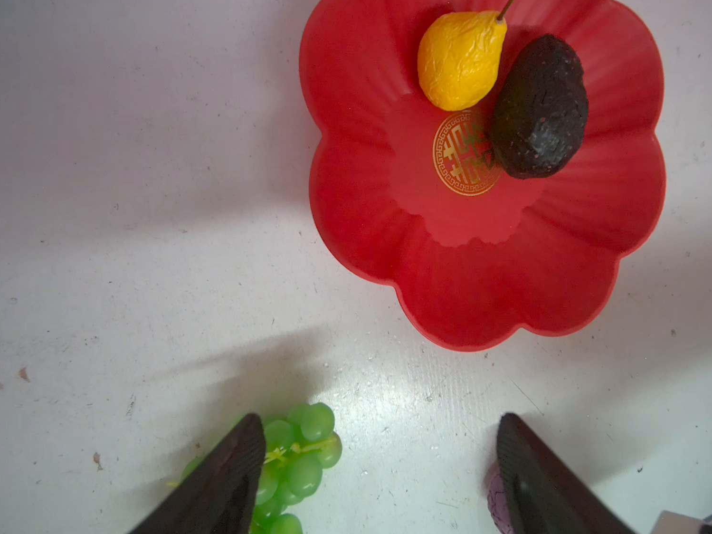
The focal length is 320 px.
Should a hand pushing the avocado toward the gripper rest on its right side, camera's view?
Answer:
yes
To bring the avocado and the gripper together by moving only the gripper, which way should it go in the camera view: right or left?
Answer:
right
